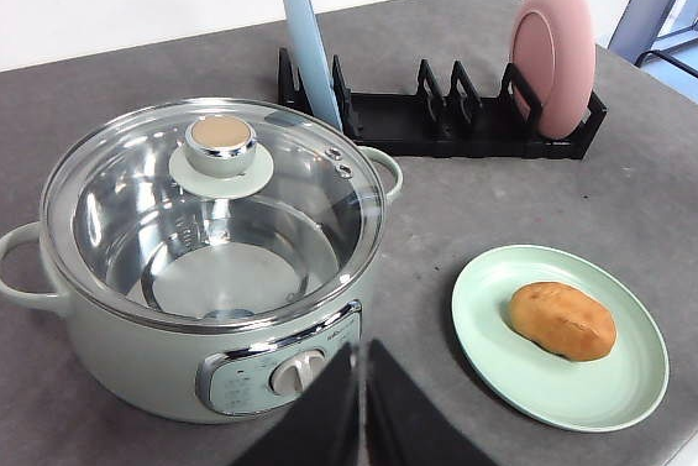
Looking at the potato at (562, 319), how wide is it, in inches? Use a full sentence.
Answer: The span of the potato at (562, 319) from edge to edge is 2.5 inches.
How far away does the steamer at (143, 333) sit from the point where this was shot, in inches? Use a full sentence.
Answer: From the lens, the steamer at (143, 333) is about 13.4 inches away.
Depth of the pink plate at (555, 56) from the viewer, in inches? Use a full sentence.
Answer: Looking through the camera, the pink plate at (555, 56) is about 25.5 inches away.
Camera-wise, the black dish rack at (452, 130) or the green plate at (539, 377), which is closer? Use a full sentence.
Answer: The black dish rack at (452, 130) and the green plate at (539, 377) differ in depth, and the closer of them is the green plate.
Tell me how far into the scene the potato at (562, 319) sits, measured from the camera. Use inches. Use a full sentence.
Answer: In camera coordinates, the potato at (562, 319) has a depth of 19.7 inches.
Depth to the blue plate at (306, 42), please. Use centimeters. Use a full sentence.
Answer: In camera coordinates, the blue plate at (306, 42) has a depth of 56.5 centimeters.
